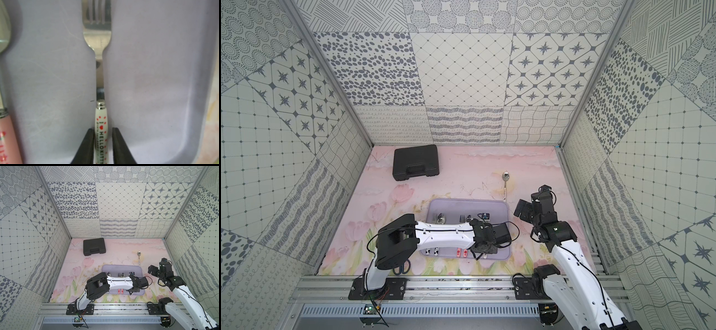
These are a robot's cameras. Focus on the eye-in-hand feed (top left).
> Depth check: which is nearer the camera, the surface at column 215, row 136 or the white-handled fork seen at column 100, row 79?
white-handled fork seen at column 100, row 79
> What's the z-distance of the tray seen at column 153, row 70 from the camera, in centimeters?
9.3
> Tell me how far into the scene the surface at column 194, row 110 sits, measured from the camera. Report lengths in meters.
0.108
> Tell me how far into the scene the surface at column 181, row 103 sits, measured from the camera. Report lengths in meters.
0.107
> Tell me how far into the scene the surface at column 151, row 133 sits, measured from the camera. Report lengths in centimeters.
10.9
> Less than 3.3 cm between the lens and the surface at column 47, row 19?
no
